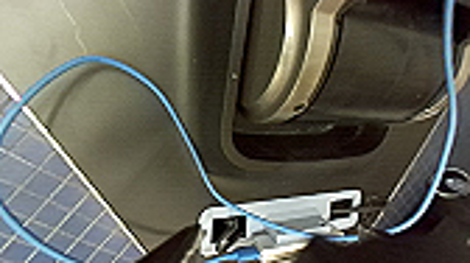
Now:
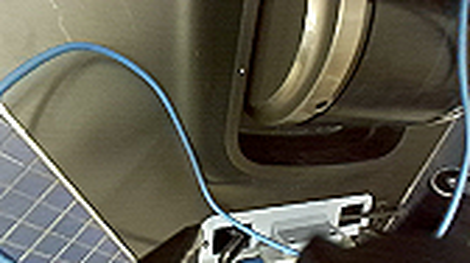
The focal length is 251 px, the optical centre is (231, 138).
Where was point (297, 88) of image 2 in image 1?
[280, 90]
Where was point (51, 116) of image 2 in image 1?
[69, 116]
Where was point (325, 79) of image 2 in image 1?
[302, 83]
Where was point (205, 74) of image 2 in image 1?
[202, 79]
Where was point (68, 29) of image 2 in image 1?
[84, 42]
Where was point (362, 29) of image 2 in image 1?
[331, 41]
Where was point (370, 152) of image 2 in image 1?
[357, 149]
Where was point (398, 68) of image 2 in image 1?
[367, 73]
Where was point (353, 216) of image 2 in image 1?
[342, 211]
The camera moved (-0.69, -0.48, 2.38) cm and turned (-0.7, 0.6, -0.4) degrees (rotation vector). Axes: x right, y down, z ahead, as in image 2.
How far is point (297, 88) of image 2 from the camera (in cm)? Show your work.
Same point in image 1: (280, 90)
Lens distortion: small
Without the rotation = (280, 90) rotated by (0.7, -0.6, 0.4) degrees = (278, 87)
Shift in x = 278 - 297 = -19 px
Pixels from centre = 278 - 231 = 47 px
Depth = (focal length · move right - pixels from centre · move ahead) / shift = (251 · (-0.69) - 47 · 2.38) / (-19) = (-173.19 - 111.86) / (-19) = -285.05 / (-19) = 15.0 cm
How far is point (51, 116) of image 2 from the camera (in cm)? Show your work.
Same point in image 1: (69, 116)
Lens distortion: small
Without the rotation = (69, 116) rotated by (0.7, -0.6, 0.4) degrees = (65, 112)
Shift in x = 65 - 51 = 14 px
Pixels from centre = 65 - 231 = -166 px
Depth = (focal length · move right - pixels from centre · move ahead) / shift = (251 · (-0.69) - (-166) · 2.38) / 14 = (-173.19 - (-395.08)) / 14 = 221.89 / 14 = 15.8 cm
